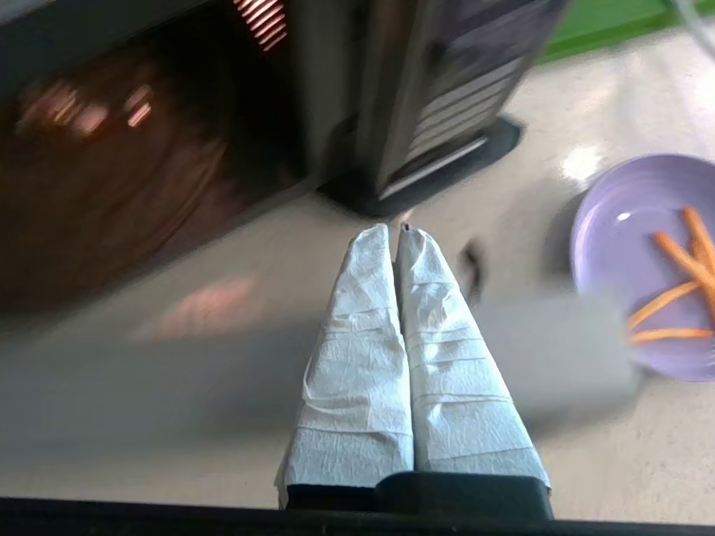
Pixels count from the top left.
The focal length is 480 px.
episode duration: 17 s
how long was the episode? The episode lasted 17 s.
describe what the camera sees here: A gripper with two tape-wrapped fingers is over a pale countertop, with a dark appliance-like box at upper left and a purple dish of orange sticks on the right.
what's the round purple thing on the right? a shallow bowl or plate
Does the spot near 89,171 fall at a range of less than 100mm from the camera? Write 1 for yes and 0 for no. 0
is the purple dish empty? no, it has orange sticks in it
